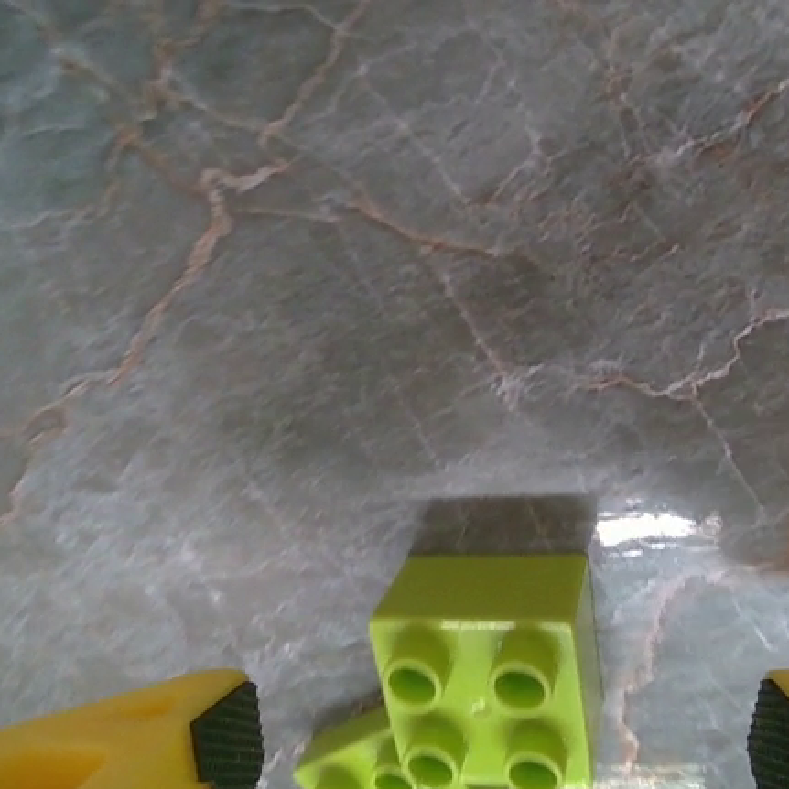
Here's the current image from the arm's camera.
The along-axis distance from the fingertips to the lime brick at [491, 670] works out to 0.008 m.
